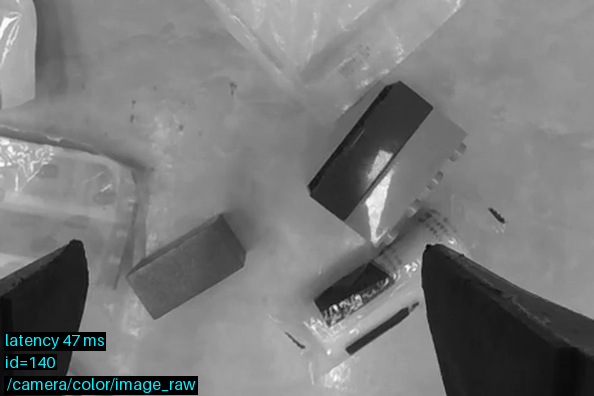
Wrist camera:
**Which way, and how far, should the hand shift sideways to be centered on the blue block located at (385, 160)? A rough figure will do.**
Right by 6cm

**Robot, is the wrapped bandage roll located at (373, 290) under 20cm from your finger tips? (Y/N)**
Y

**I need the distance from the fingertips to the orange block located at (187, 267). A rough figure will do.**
11cm

